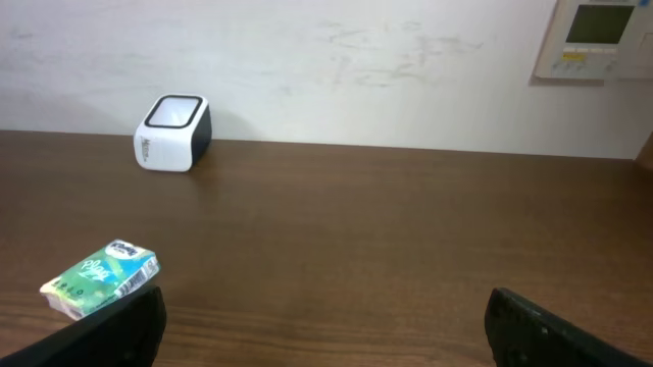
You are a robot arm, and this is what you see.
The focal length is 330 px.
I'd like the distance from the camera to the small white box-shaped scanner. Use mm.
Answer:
Roughly 495 mm.
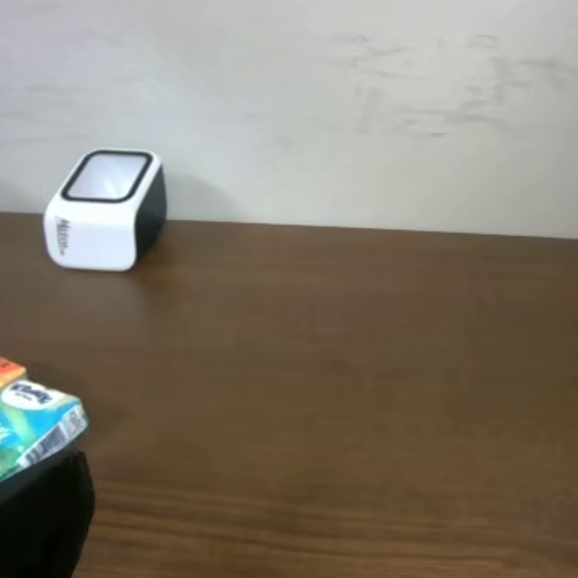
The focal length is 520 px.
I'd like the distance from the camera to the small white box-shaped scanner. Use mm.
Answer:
Roughly 497 mm.
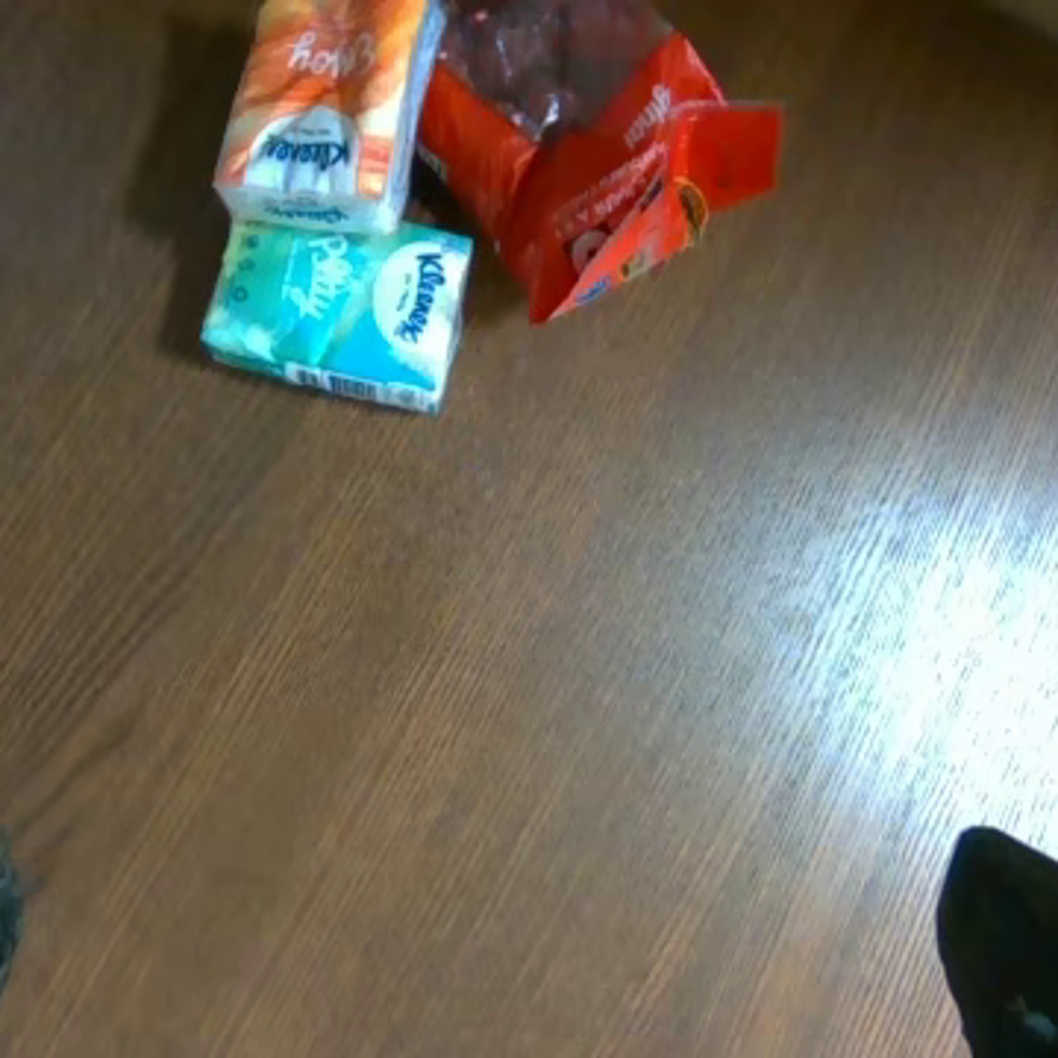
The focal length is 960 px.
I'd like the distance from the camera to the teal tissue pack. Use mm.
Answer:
Roughly 291 mm.
